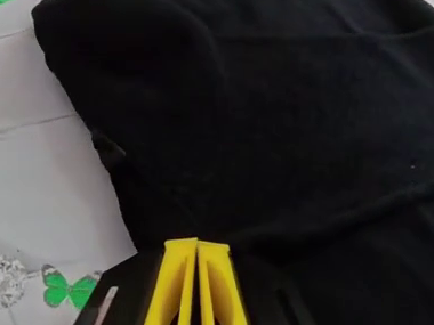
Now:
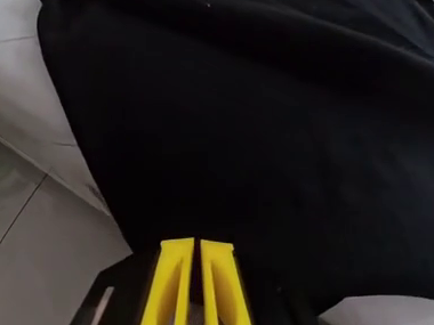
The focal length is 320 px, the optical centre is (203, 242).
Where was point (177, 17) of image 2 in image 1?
out of view
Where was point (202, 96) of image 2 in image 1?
out of view
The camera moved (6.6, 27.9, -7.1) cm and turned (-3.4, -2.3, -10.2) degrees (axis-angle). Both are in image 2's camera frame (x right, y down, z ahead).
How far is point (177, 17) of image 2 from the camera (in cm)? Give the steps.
Match in image 1: out of view, so can't triangulate
Depth ≈ 23.1 cm
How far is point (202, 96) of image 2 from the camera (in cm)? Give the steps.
Match in image 1: out of view, so can't triangulate
Depth ≈ 22.4 cm
